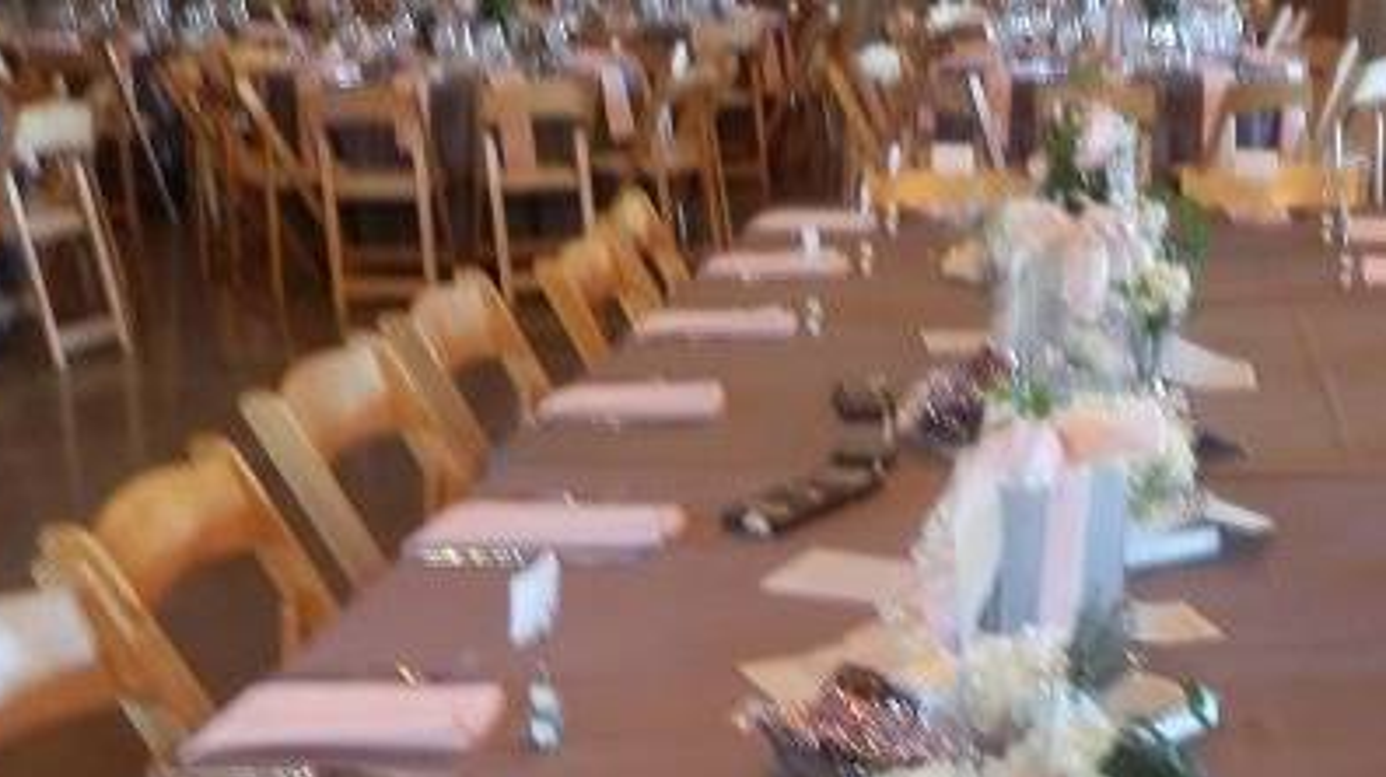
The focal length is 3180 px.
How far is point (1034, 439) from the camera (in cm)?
224.5
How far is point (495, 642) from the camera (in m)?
2.452
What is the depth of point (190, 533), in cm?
264.8
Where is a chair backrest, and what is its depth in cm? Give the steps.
Location: (162, 558)
Endpoints: (99, 649), (264, 488)
Size in the image = √((264 − 99)² + (649 − 488)²) = 231 px
Real size ≈ 18.7 cm
Depth = focal length × real size ÷ size in the image = 3180 × 18.7 ÷ 231 = 257.4 cm
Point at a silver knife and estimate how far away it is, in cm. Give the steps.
Location: (302, 775)
Endpoints: (159, 775), (453, 775)
Size in the image = 453 − 159 = 294 px
Real size ≈ 20.4 cm
Depth = focal length × real size ÷ size in the image = 3180 × 20.4 ÷ 294 = 220.7 cm
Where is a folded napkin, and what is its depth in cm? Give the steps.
Location: (351, 719)
Endpoints: (187, 740), (502, 712)
Size in the image = √((502 − 187)² + (740 − 712)²) = 316 px
Real size ≈ 22.6 cm
Depth = focal length × real size ÷ size in the image = 3180 × 22.6 ÷ 316 = 227.4 cm
